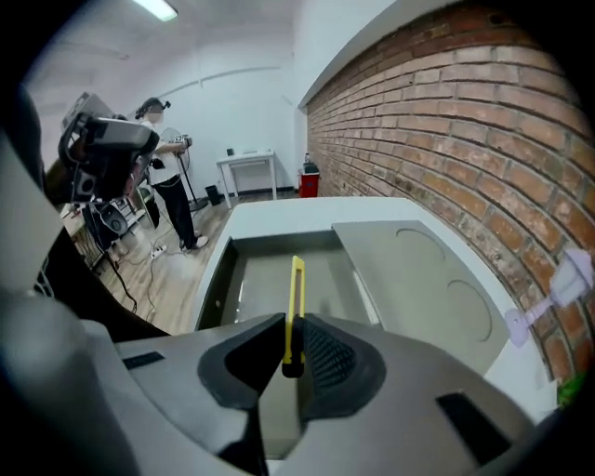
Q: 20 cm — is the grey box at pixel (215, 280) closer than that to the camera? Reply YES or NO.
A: YES
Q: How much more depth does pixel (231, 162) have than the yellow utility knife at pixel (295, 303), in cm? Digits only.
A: 153.0
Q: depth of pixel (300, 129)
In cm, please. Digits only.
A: 174.6
